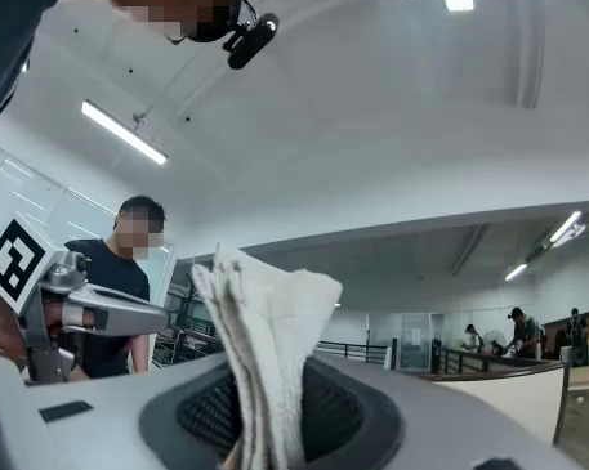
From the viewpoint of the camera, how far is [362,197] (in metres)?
1.829

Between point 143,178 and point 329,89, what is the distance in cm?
318.2

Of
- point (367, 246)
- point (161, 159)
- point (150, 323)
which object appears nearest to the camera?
point (150, 323)

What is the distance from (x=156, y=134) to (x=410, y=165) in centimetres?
354.9

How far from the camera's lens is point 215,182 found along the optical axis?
3416 millimetres

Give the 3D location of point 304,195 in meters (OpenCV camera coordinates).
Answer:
(0.120, -0.460, 2.228)

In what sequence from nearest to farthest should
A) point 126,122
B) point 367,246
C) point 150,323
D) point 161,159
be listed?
point 150,323
point 161,159
point 126,122
point 367,246

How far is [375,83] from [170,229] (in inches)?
147.35

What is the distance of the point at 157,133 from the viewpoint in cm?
251.3

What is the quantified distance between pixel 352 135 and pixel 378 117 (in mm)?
432

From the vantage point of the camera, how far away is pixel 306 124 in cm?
259.2

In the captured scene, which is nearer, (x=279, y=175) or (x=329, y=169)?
(x=329, y=169)

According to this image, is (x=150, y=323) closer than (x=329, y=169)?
Yes

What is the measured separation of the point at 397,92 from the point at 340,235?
1960 millimetres

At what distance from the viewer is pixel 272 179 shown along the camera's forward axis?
2684mm

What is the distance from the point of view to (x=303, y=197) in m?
2.217

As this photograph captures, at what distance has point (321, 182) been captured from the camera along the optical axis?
7.211ft

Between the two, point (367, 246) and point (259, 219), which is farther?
point (367, 246)

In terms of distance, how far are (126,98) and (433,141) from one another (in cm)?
398.4

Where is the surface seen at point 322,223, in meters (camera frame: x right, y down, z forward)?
(0.280, -0.115, 1.915)

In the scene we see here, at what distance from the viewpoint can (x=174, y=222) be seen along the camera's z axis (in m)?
3.114

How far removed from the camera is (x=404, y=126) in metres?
1.973

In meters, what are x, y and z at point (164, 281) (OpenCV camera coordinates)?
(-2.136, 0.743, 2.736)
